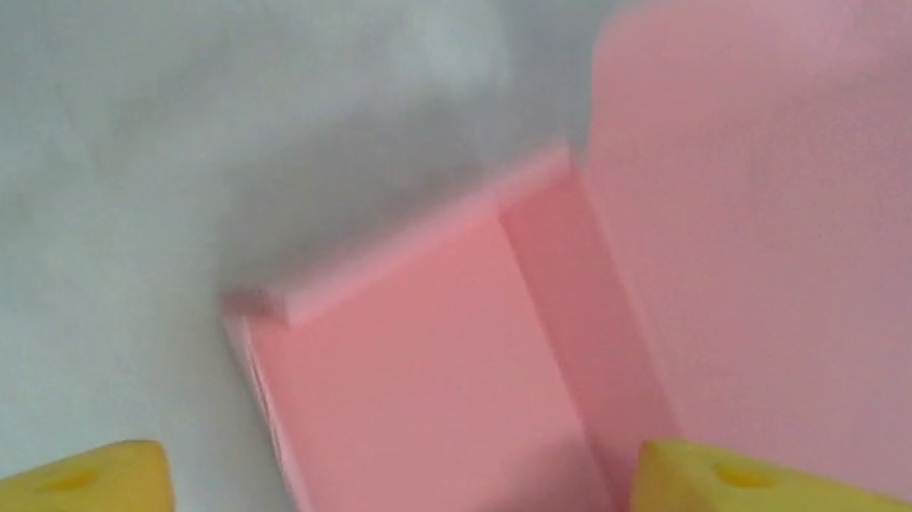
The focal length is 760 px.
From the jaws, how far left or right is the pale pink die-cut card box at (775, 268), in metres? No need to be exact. 0.11 right
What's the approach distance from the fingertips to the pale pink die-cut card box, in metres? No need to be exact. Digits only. 0.12
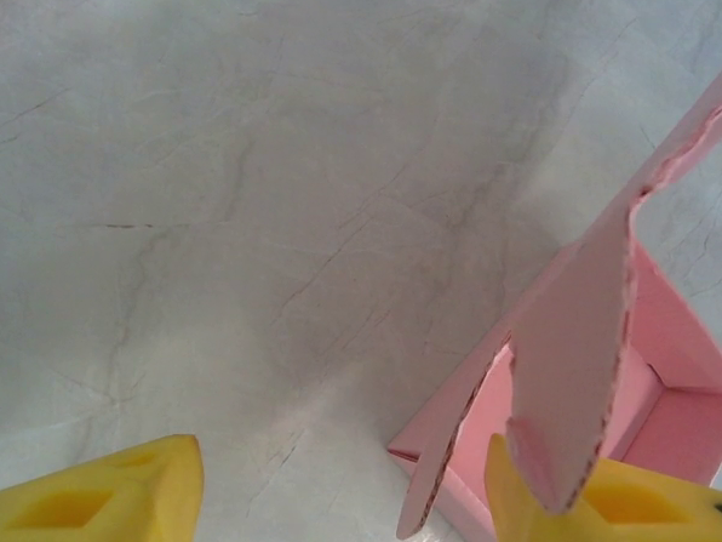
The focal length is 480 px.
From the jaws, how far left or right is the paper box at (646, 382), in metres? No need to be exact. 0.17 right
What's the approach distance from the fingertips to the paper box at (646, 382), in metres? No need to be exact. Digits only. 0.15
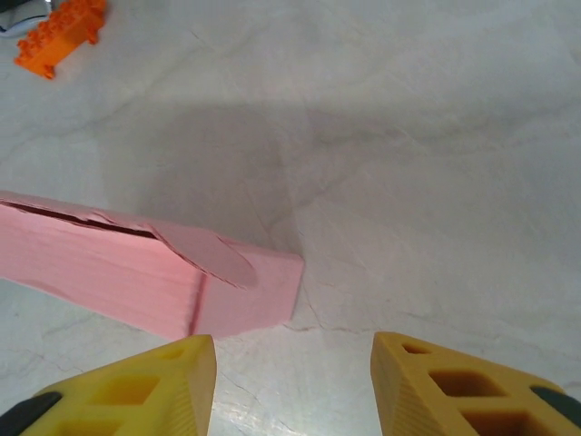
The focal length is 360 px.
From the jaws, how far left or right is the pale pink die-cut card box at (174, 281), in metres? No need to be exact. 0.05 left
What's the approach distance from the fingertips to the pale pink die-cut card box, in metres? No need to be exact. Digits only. 0.05
